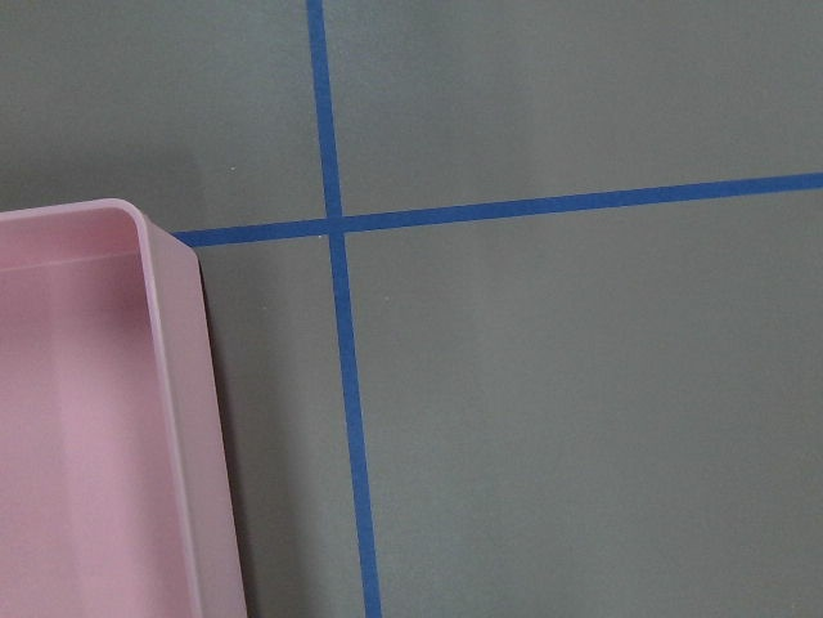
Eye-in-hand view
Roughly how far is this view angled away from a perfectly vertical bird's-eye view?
approx. 2°
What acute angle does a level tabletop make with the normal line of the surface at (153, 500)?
approx. 90°
